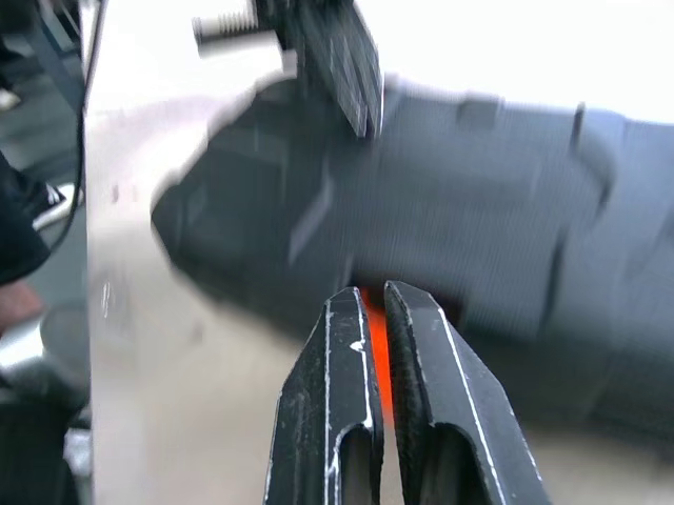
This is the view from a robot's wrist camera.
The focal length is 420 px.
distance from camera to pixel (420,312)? 7.4 cm.
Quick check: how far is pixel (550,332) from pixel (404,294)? 6.1 cm.
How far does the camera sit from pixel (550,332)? 11.6 cm.
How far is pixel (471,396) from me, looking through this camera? 6.0 cm.
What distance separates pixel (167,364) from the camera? 19.3 cm.
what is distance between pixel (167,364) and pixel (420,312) 15.6 cm.
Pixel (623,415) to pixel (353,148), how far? 13.2 cm.
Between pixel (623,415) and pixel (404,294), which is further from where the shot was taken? Pixel (623,415).
